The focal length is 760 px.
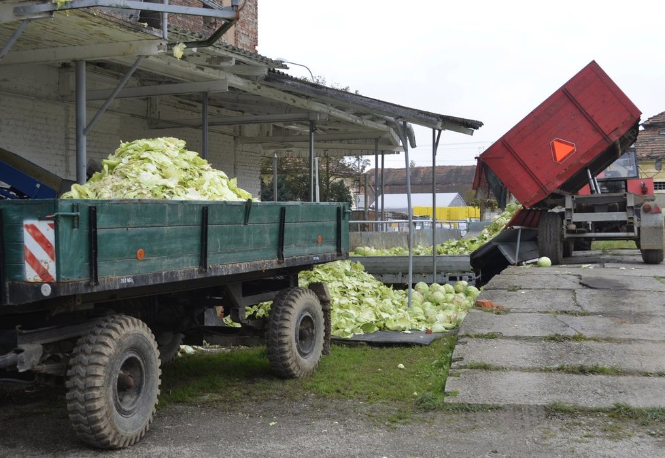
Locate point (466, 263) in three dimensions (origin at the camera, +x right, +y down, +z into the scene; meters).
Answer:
(2.56, 0.67, 14.38)

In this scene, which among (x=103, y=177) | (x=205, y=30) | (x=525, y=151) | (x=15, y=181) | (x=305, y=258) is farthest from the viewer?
(x=205, y=30)

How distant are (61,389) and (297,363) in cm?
217

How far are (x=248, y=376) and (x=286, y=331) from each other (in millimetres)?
777

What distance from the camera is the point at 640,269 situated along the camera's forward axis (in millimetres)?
13328

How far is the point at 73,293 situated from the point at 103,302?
3.16ft

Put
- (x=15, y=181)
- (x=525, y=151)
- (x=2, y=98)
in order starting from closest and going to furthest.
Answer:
(x=15, y=181) < (x=2, y=98) < (x=525, y=151)

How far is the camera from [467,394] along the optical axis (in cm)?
643

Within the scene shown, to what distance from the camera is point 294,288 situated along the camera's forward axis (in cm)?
748

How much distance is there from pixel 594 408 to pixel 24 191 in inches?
277

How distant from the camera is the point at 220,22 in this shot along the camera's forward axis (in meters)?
19.2

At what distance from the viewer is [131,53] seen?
8.38m

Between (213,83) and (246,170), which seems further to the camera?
(246,170)

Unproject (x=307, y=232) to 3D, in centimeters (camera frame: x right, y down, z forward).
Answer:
(-25, 3, 740)

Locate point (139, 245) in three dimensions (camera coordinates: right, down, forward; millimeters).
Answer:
(-1284, 111, 5031)

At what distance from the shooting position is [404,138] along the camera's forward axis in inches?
453

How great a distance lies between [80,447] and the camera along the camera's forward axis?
507 cm

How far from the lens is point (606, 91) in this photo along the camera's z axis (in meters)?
13.7

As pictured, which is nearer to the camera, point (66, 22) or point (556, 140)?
point (66, 22)

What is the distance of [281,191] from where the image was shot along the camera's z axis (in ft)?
125

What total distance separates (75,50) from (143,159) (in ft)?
9.88

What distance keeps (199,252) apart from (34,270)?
1.45 meters

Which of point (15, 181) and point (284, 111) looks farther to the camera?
point (284, 111)
